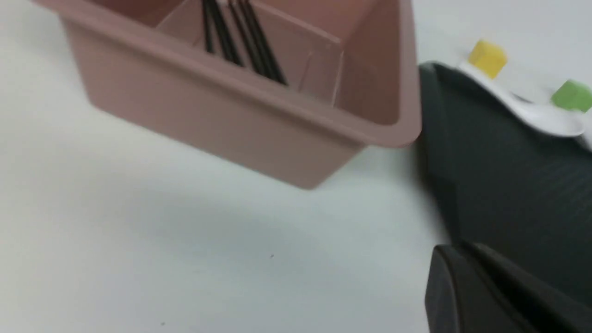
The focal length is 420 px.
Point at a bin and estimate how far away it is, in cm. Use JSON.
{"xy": [231, 110], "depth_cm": 22.8}
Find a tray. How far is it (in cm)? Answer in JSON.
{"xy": [508, 185], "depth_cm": 38.9}
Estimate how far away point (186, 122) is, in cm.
24.8
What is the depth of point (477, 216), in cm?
33.9
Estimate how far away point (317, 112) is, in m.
0.212
